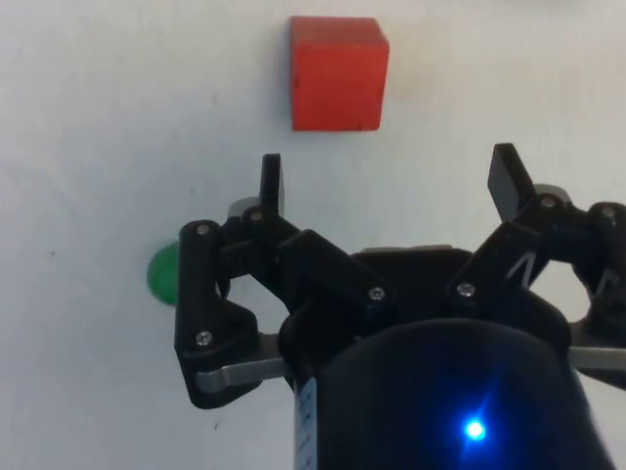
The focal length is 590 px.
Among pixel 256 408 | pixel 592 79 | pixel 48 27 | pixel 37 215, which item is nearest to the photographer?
pixel 48 27

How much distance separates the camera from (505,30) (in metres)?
0.35

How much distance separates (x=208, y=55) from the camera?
352 millimetres

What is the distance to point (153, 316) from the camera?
0.46 m

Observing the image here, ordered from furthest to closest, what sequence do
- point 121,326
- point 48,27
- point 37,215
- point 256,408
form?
1. point 256,408
2. point 121,326
3. point 37,215
4. point 48,27

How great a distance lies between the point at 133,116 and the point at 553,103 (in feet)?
0.87

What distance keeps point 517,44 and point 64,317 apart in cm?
37.2

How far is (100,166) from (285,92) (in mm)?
130

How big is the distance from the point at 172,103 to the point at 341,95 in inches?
4.41

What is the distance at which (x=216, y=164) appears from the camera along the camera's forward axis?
392 mm

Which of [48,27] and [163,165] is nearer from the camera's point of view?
[48,27]

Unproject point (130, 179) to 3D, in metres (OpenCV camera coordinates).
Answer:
(-0.122, -0.043, 0.394)

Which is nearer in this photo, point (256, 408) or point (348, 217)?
point (348, 217)

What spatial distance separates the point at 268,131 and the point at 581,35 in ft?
0.65

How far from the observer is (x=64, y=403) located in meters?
0.51

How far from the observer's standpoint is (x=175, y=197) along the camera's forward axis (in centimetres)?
40.4

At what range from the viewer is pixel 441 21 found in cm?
34.9

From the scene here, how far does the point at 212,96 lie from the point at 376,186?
124mm

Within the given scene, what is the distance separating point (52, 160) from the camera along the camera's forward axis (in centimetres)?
38.3

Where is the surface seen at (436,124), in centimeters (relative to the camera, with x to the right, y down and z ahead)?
(7.9, -7.8, 38.6)

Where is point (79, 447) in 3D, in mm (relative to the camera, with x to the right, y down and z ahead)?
(-215, 185, 549)

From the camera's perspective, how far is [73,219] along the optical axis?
0.41m
